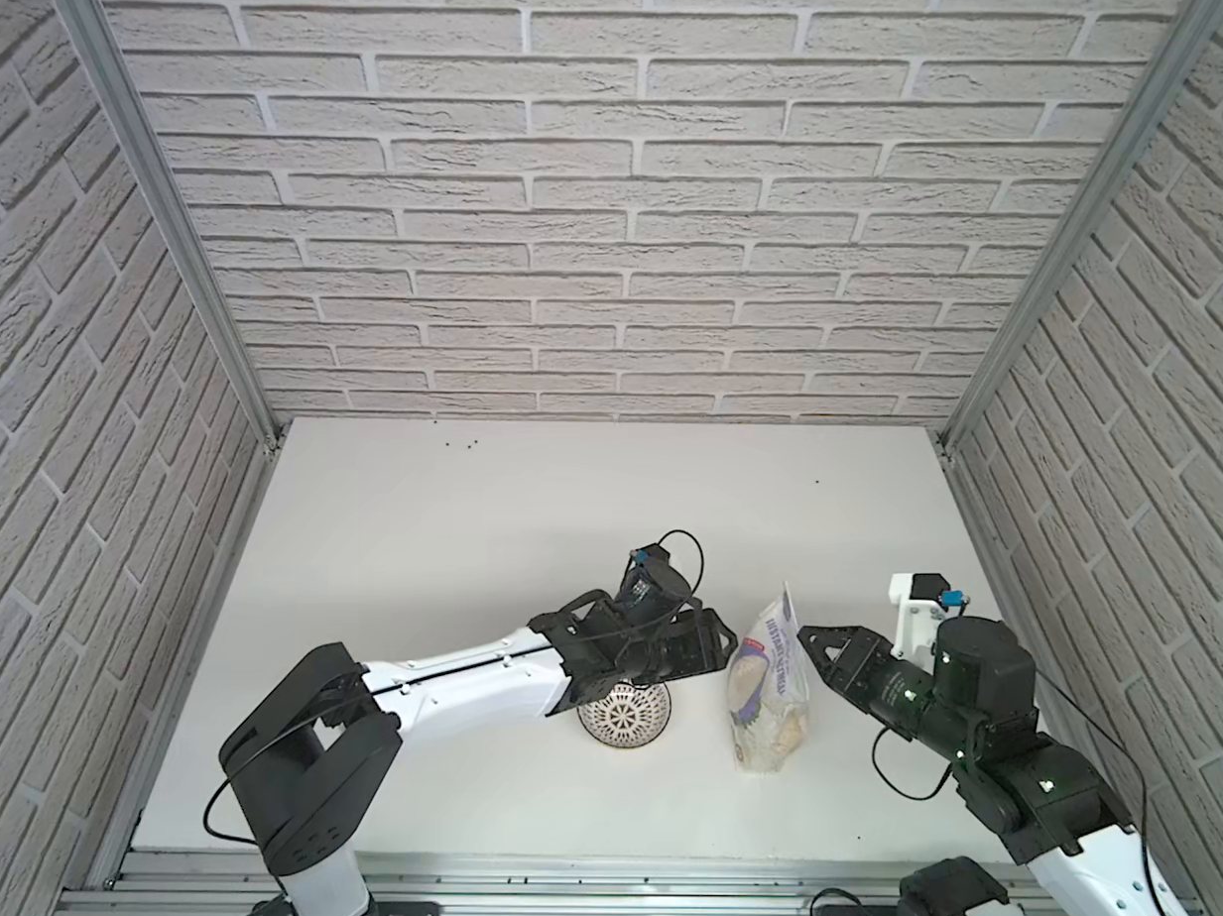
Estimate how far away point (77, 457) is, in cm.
78.6
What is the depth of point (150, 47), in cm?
81.5
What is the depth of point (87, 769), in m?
0.813
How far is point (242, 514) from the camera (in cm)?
116.6
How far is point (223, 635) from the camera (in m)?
1.000
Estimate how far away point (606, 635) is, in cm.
66.4
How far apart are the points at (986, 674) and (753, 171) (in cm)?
67.0
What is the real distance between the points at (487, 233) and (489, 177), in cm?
7.8
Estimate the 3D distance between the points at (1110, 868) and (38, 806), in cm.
94.8
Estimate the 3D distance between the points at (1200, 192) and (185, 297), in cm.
125.3
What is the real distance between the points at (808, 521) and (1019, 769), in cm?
65.4
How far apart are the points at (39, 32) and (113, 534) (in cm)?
53.0
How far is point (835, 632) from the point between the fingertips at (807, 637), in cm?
5.1
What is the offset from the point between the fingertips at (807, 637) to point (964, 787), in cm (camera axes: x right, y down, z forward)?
5.9, 8.0, -19.6
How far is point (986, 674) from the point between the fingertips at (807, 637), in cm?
22.3
